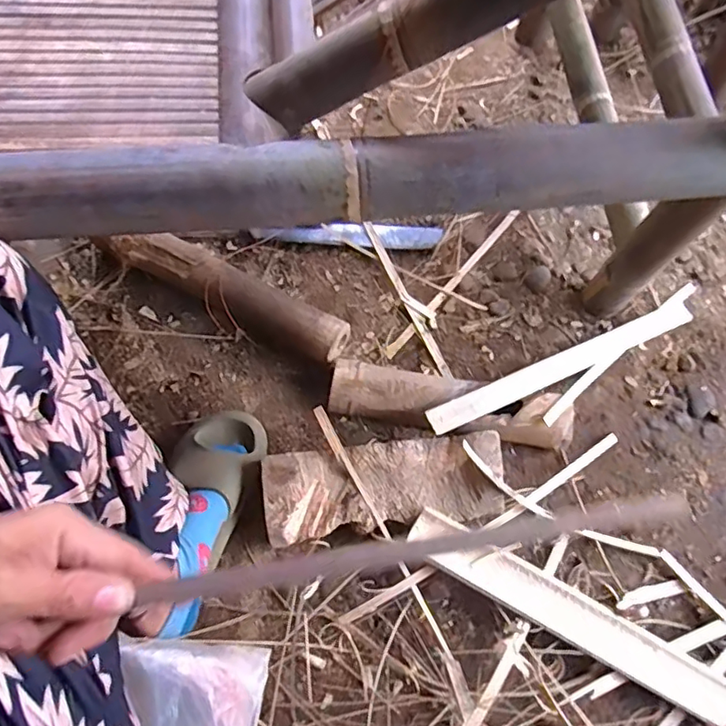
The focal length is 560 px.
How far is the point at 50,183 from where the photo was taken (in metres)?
0.448

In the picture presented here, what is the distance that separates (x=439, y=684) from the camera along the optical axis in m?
0.641

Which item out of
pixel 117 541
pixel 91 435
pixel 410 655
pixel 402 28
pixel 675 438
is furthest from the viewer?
pixel 675 438

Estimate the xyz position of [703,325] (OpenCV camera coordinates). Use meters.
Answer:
(0.499, -0.055, 0.820)

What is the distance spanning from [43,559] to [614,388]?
2.327 feet

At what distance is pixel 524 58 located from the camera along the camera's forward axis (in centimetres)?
97.2

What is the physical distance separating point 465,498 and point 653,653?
0.898 feet

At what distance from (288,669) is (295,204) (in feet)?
1.703

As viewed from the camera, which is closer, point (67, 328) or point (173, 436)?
point (67, 328)

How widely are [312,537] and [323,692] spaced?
0.173m

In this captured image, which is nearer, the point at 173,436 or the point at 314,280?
the point at 173,436

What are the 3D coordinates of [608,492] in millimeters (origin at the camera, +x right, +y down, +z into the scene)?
(329, 174, 749)

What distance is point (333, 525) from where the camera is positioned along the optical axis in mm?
673

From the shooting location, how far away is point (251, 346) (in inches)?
30.90

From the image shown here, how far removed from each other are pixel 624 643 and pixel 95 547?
60.6cm

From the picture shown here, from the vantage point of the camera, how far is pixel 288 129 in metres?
0.502

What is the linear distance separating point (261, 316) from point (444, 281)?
271mm

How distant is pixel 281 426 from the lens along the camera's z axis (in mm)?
743

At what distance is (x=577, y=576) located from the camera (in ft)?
2.282

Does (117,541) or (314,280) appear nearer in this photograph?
(117,541)

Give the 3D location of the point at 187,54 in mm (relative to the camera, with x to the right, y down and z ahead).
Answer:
(-165, -291, 527)

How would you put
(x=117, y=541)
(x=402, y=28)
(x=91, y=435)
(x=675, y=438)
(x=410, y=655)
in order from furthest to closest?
(x=675, y=438), (x=410, y=655), (x=91, y=435), (x=402, y=28), (x=117, y=541)

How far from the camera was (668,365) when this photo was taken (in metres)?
0.800
